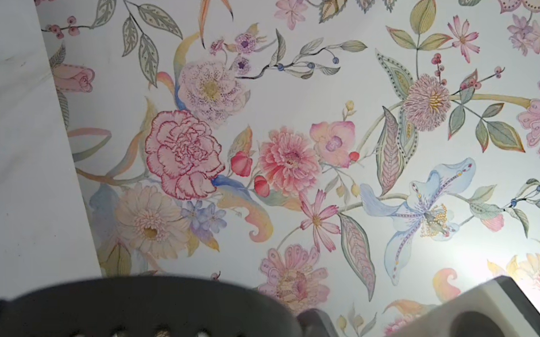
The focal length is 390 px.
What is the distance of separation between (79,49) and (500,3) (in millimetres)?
795

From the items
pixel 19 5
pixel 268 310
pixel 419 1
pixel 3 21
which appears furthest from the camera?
pixel 419 1

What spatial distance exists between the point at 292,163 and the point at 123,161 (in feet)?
0.977

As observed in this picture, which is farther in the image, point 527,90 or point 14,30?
point 527,90

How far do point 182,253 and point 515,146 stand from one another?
0.661 metres

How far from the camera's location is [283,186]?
720 mm

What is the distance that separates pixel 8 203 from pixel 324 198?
1.530 feet

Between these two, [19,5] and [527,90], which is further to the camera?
[527,90]

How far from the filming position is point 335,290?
733mm

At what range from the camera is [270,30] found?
27.75 inches

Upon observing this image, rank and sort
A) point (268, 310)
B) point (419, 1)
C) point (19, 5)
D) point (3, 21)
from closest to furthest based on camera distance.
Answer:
point (268, 310) → point (3, 21) → point (19, 5) → point (419, 1)

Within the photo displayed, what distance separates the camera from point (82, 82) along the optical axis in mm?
709

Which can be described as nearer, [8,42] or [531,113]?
[8,42]

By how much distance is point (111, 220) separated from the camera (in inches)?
28.37

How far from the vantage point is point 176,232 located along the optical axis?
28.45 inches

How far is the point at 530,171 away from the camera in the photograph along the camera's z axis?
0.715 meters

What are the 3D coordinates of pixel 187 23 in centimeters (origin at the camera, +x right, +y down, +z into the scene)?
(-14.6, -24.8, 70.4)

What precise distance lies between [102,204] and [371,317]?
526mm

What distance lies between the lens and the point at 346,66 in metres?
0.709

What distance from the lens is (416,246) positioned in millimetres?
728

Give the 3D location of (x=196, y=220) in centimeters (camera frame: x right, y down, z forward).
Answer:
(-12.8, 8.3, 72.2)

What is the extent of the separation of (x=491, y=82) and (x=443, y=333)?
0.707 meters

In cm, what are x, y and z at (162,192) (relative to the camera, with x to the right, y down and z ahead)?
(-18.6, 3.6, 71.9)
